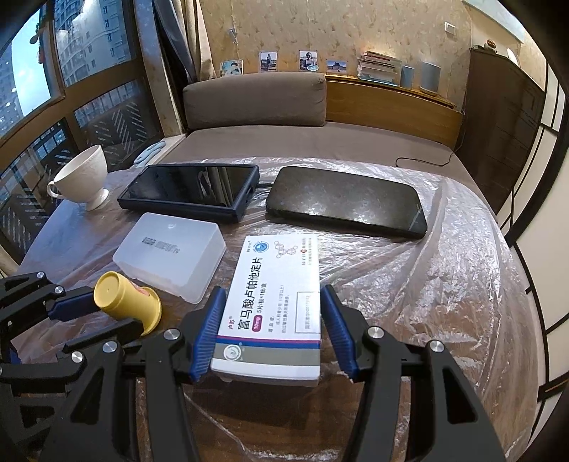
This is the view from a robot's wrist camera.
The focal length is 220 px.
### To grasp the white medicine box, what opening width is needed?
[a] 1.9 inches
[b] 1.2 inches
[c] 4.6 inches
[d] 2.9 inches
a

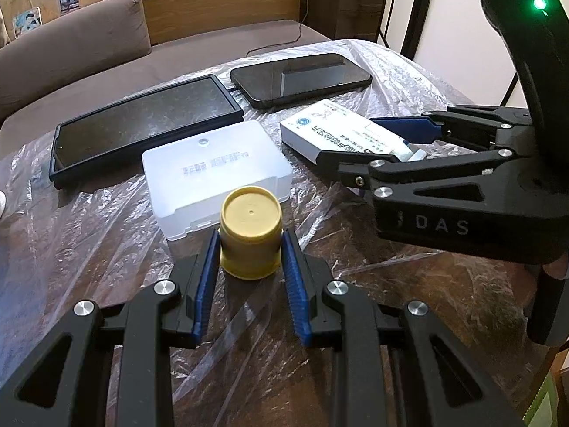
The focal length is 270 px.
### To grasp the small yellow plastic cup, what opening width is needed?
1.0 inches

